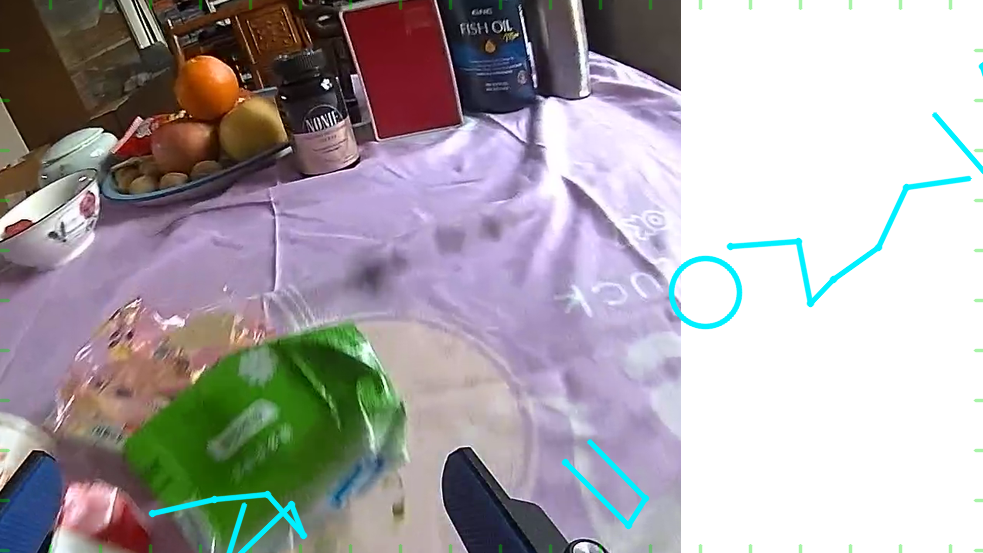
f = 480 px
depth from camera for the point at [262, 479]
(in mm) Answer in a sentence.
It's 128 mm away.
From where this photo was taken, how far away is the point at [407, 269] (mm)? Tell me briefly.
Estimated at 294 mm.
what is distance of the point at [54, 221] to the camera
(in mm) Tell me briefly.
About 410 mm from the camera.
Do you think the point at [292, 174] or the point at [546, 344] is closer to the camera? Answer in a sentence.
The point at [546, 344] is closest.
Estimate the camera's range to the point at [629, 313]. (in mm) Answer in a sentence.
The depth is 221 mm.
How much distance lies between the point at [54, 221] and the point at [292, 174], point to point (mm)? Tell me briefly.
~244 mm
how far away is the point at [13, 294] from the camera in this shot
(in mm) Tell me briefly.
Roughly 425 mm from the viewpoint.
